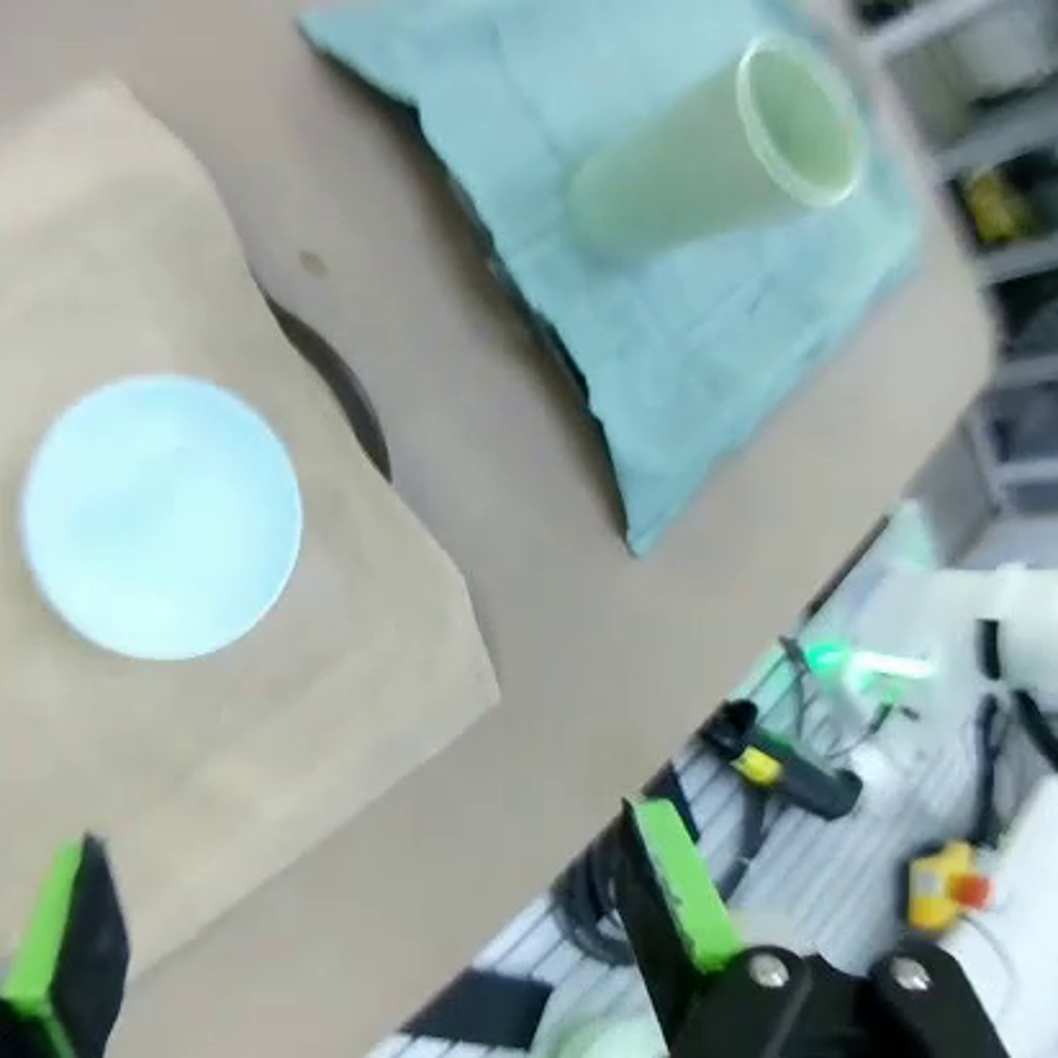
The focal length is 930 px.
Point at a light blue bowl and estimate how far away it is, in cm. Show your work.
Pixel: (163, 496)
Opposite edges: (161, 376), (161, 658)
Span in pixels = 658 - 376 = 282 px
Actual span ≈ 11.4 cm
Distance = focal length · actual span / span in pixels = 930 · 11.4 / 282 = 37.6 cm
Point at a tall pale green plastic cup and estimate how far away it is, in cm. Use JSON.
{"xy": [710, 163], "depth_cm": 41.0}
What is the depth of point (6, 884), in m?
0.373
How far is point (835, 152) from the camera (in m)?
0.418
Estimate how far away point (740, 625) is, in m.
0.587
